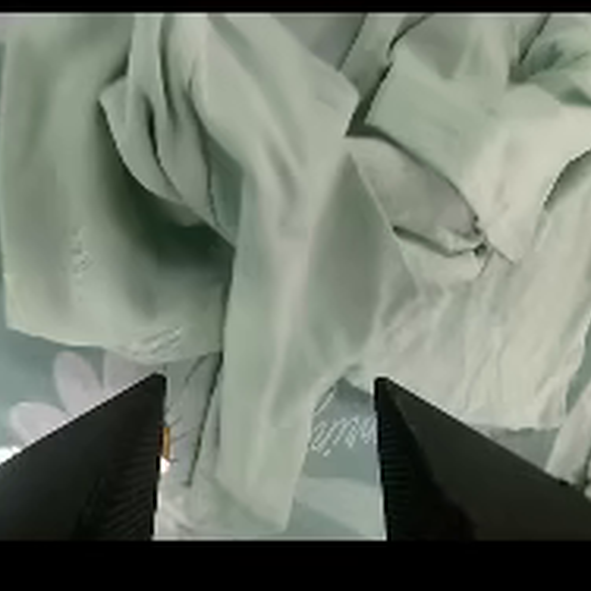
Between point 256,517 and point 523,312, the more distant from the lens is point 523,312.
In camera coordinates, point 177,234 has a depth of 26.0 centimetres.
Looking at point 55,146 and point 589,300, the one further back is point 589,300.
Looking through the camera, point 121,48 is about 22.3 centimetres away.
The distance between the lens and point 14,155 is 20.7 centimetres.
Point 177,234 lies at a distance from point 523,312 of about 31.2 centimetres.
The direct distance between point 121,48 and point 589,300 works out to 46.2 centimetres.
